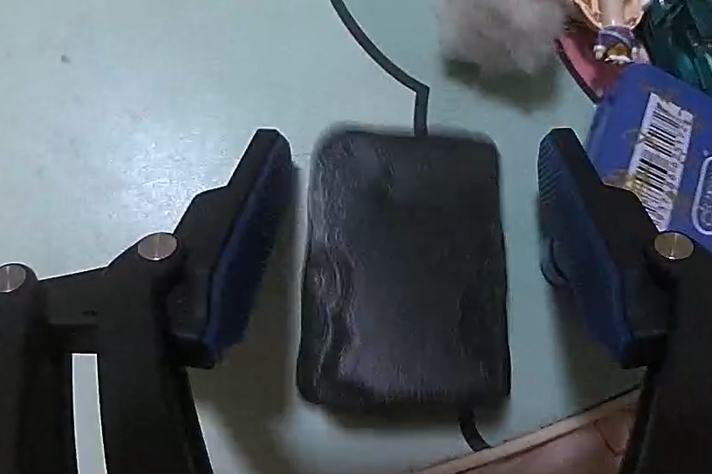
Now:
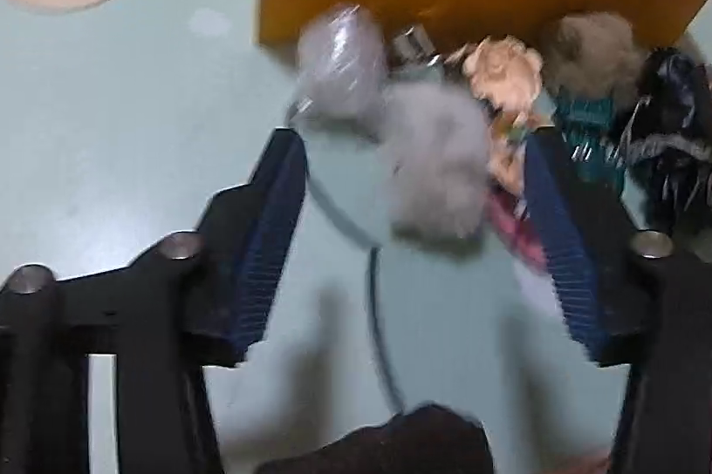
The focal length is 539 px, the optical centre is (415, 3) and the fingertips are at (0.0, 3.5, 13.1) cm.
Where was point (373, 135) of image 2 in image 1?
out of view
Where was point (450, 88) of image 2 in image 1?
out of view
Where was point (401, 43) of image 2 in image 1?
out of view
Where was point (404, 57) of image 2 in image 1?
out of view
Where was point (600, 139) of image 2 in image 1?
out of view
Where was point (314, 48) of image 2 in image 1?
out of view
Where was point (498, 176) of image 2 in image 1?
[576, 7]
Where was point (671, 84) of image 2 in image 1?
out of view
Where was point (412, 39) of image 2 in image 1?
out of view
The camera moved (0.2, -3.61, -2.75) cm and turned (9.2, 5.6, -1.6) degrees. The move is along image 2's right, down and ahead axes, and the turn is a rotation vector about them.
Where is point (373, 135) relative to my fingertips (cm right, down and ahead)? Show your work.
Same point in image 1: out of view, so can't triangulate
Estimated depth ≈ 20.1 cm
Right of the camera = (x - centre x) · depth / focal length = (373 - 415) · 20.1 / 539 = -1.6 cm
Down from the camera = (y - centre y) · depth / focal length = (135 - 3) · 20.1 / 539 = 4.9 cm
Offset = (right, down, depth) - fingertips = (-1.6, 4.9, 20.1) - (0.0, 3.5, 13.1) = (-1.6, 1.4, 7.0) cm
If I closed now, would that point be between the fingertips? no
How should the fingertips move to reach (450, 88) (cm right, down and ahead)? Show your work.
Same point in image 1: out of view, so can't triangulate
Estimated depth ≈ 18.4 cm
Right of the camera = (x - centre x) · depth / focal length = (450 - 415) · 18.4 / 539 = 1.2 cm
Down from the camera = (y - centre y) · depth / focal length = (88 - 3) · 18.4 / 539 = 2.9 cm
Offset = (right, down, depth) - fingertips = (1.2, 2.9, 18.4) - (0.0, 3.5, 13.1) = (1.2, -0.6, 5.3) cm
If I closed now, would that point be between the fingertips? no
